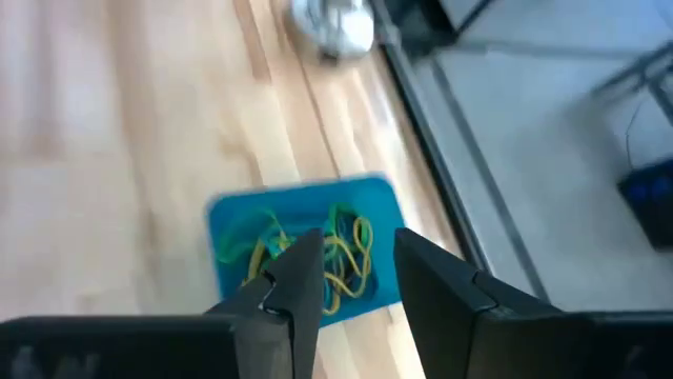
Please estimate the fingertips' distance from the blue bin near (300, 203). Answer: 242 millimeters
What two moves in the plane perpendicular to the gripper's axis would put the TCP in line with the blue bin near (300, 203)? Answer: left by 46 millimeters, down by 81 millimeters
